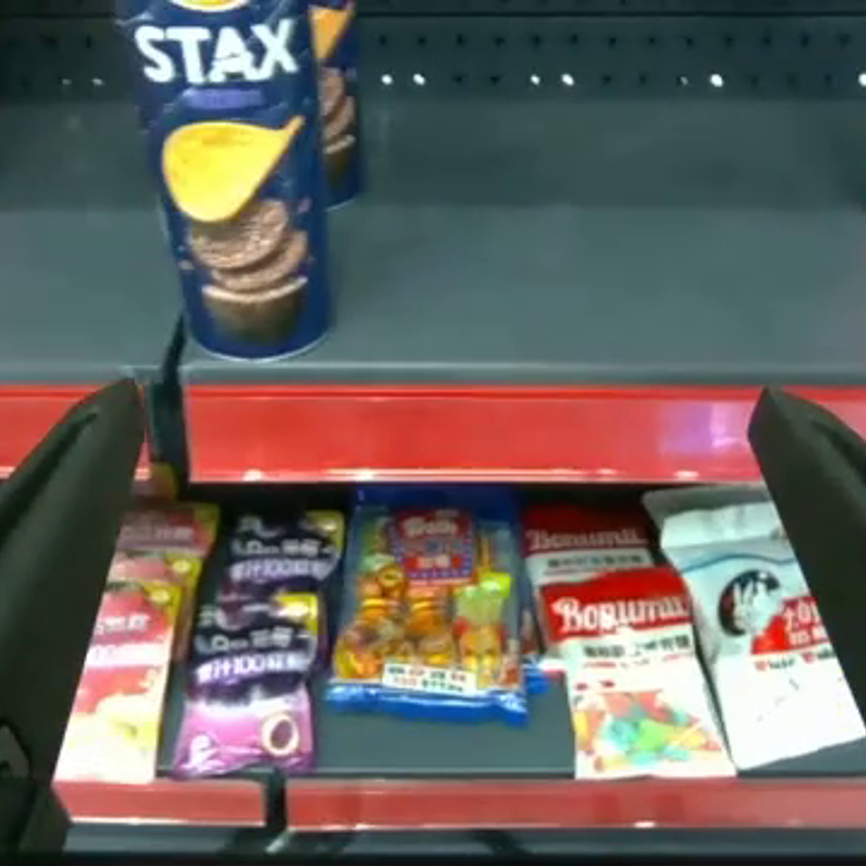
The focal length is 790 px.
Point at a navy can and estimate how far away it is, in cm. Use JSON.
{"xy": [220, 49], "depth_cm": 24.4}
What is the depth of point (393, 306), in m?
0.355
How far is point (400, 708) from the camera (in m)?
0.632
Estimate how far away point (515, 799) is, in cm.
62.4
